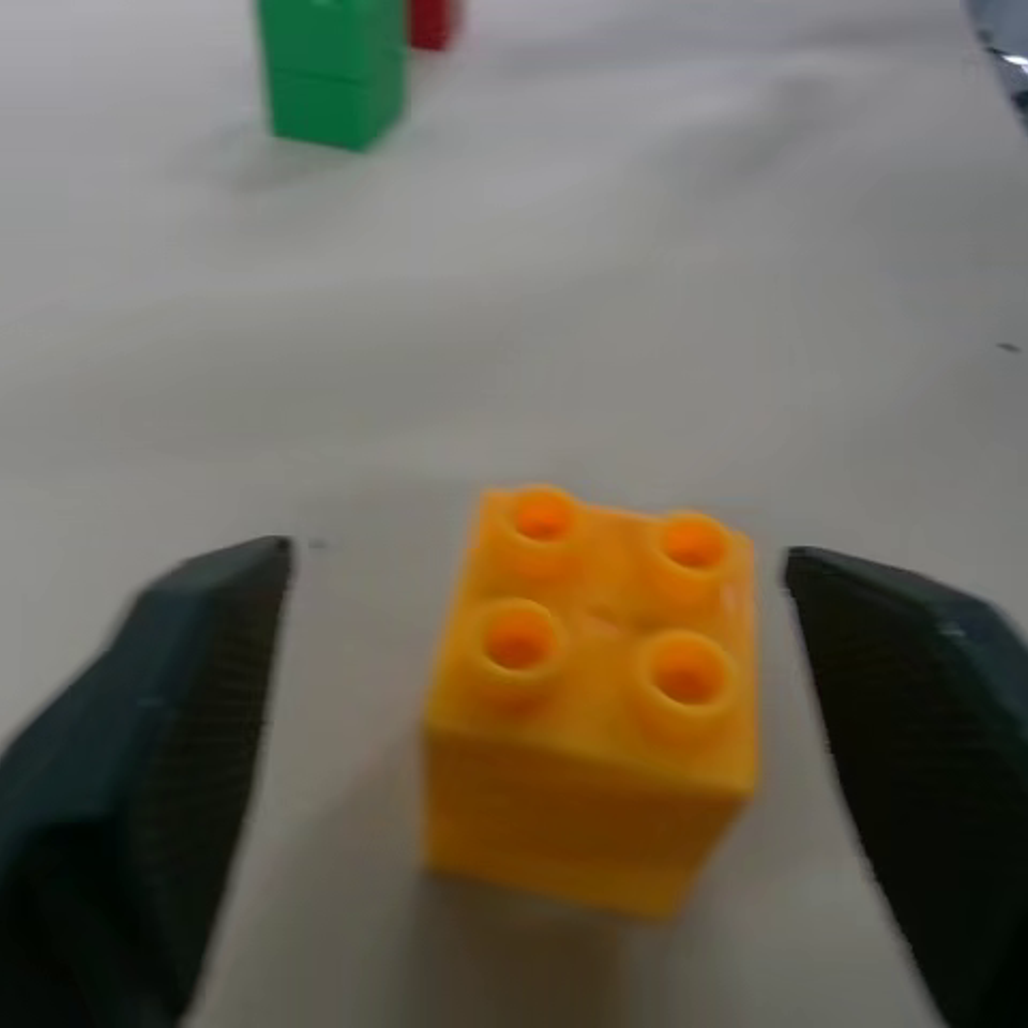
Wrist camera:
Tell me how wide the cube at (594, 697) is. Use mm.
The cube at (594, 697): about 33 millimetres.
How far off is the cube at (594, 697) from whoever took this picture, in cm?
Around 8.7 centimetres.
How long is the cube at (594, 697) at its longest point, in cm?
Roughly 4.8 centimetres at its longest.
